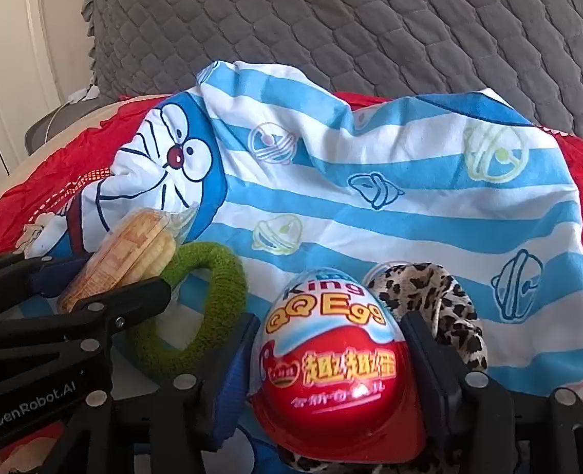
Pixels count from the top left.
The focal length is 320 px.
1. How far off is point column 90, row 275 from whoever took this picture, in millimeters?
141 millimeters.
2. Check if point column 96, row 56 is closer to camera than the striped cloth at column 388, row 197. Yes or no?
No.
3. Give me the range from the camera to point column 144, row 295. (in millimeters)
135 millimeters.
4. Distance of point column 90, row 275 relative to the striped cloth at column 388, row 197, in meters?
0.184 meters.
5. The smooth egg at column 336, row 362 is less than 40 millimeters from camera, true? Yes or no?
No.
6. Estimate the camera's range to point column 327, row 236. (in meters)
0.190 meters.
